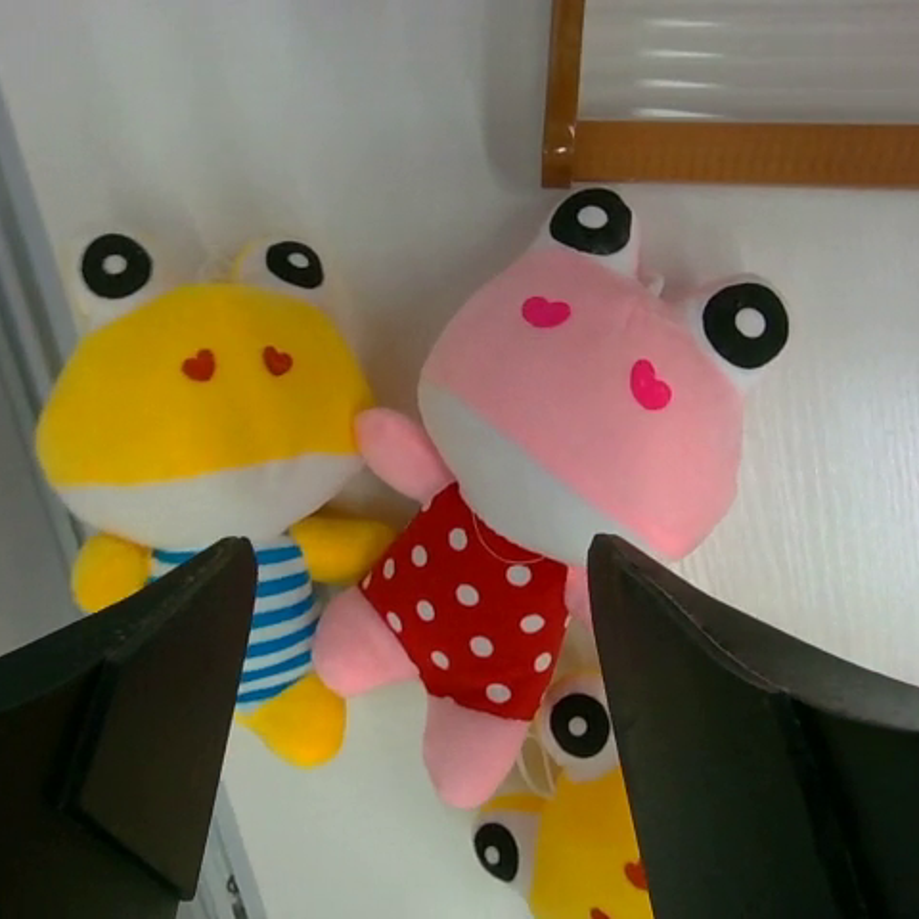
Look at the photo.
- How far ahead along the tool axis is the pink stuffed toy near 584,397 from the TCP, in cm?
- ~7.6 centimetres
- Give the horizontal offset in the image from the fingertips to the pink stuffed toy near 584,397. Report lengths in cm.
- 4.9 centimetres to the right
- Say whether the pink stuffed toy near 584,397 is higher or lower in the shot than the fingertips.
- higher
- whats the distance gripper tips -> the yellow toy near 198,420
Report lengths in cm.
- ~12.1 centimetres
